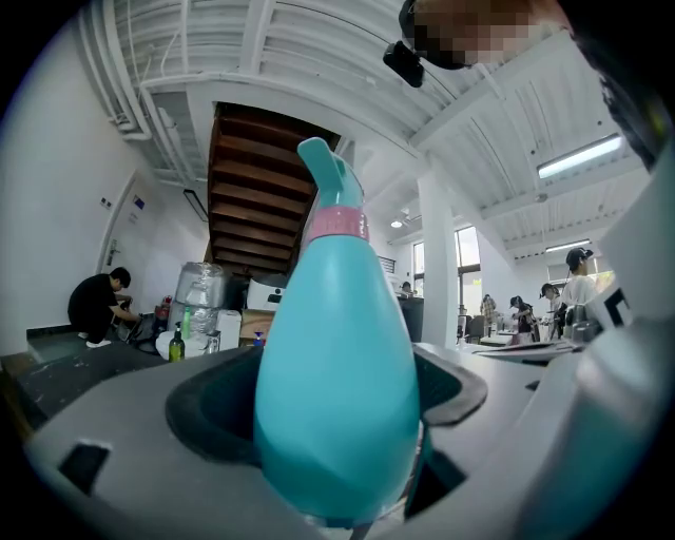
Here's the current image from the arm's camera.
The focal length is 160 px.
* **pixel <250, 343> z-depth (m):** 1.12
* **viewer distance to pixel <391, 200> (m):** 5.93
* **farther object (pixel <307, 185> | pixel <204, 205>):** pixel <204, 205>
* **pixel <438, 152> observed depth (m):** 1.43
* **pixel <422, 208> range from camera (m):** 1.52
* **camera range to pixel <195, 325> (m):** 1.15
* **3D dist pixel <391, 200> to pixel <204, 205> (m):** 6.08
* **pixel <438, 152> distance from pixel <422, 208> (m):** 0.77
